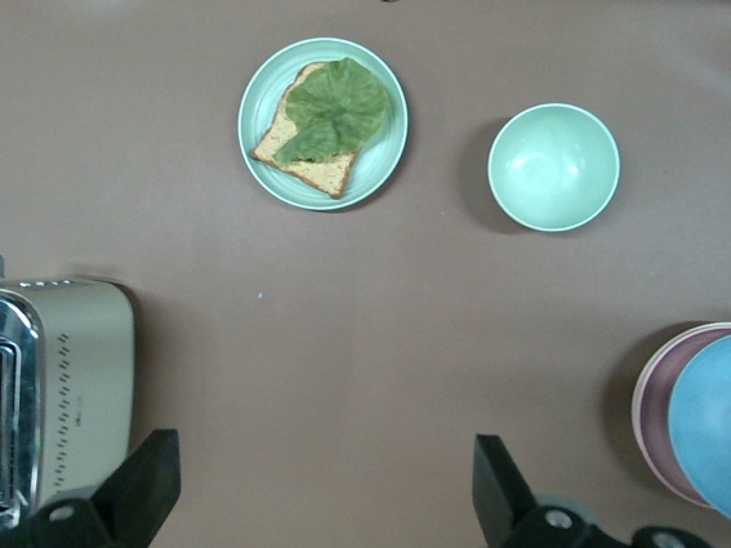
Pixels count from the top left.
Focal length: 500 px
Query: Guess how far the toaster seen at column 31, row 395 is from the lens. Measure in mm.
Result: 458mm.
Query: Determine the distance from the spot at column 215, row 504 to the toaster seen at column 31, row 395. Measure in mm.
Result: 273mm.
Query: Find the distance between the spot at column 594, row 150 and the camera. Measure in mm.
Result: 539mm.
Query: the camera and the spot at column 342, row 212 more than 330mm apart? (yes/no)
Result: Yes.
Query: If you stretched a string from the spot at column 186, row 154 straight to the spot at column 420, row 543, how long would it be, in mm?
Result: 556mm.
